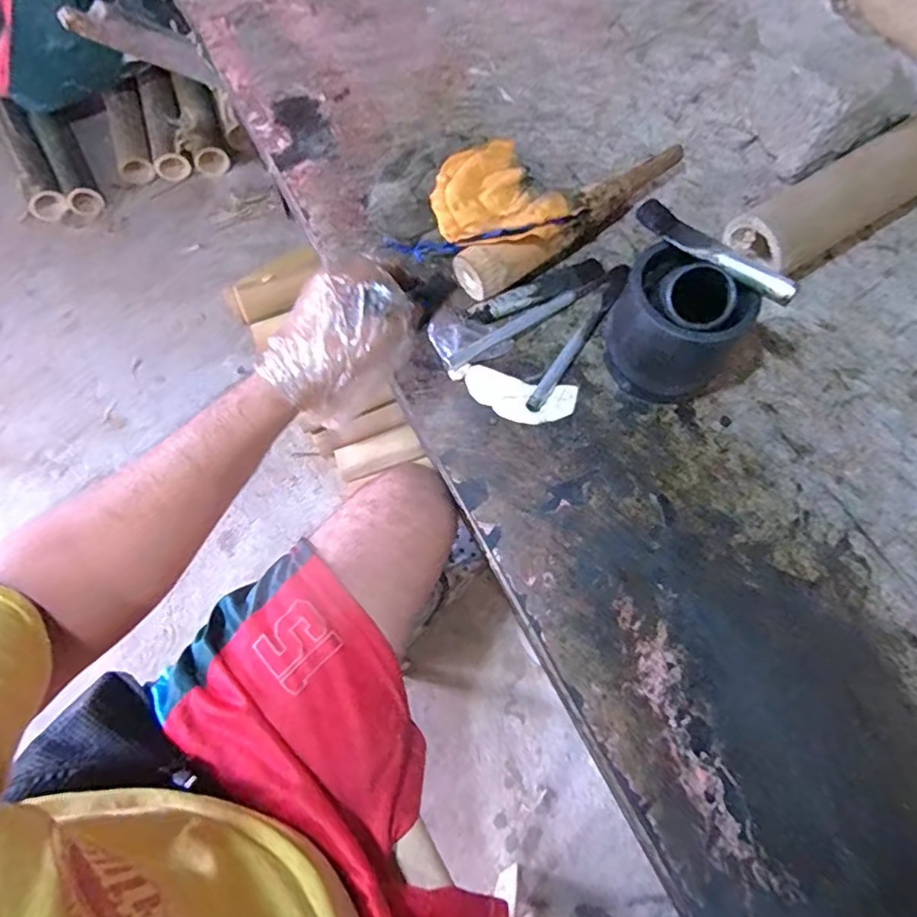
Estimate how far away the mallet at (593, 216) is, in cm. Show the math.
Edge pixels: (454, 275), (682, 158)
Physical size across the line of sight ≈ 26.0 cm
Size in the image = √((682 - 454)² + (275 - 158)²) = 256 px
Focal length ≈ 590 px
Depth = focal length × physical size / size in the image = 590 × 26.0 / 256 = 59.9 cm
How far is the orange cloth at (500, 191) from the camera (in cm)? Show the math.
Edge pixels: (429, 204), (571, 204)
Physical size across the line of sight ≈ 14.0 cm
Size in the image = 571 - 429 = 142 px
Depth = focal length × physical size / size in the image = 590 × 14.0 / 142 = 58.2 cm
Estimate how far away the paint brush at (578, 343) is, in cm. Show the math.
Edge pixels: (625, 265), (532, 411)
Physical size across the line of sight ≈ 16.6 cm
Size in the image = √((625 - 532)² + (411 - 265)²) = 173 px
Depth = focal length × physical size / size in the image = 590 × 16.6 / 173 = 56.6 cm
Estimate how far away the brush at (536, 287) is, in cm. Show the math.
Edge pixels: (473, 319), (600, 263)
Physical size across the line of sight ≈ 13.9 cm
Size in the image = √((600 - 473)² + (319 - 263)²) = 139 px
Depth = focal length × physical size / size in the image = 590 × 13.9 / 139 = 59.0 cm
